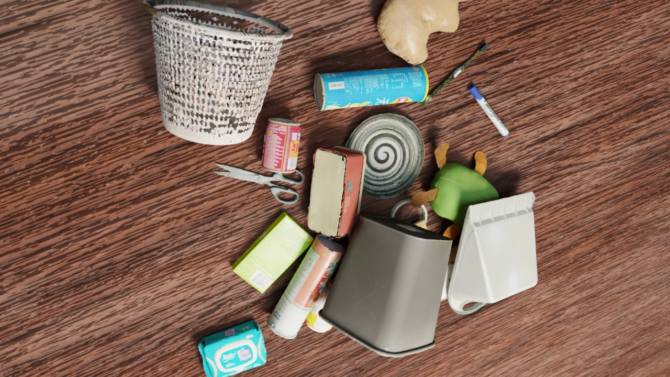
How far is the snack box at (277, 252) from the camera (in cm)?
98.0
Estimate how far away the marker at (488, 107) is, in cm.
103.6
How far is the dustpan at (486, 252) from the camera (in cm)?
105.7
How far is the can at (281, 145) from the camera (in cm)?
90.3
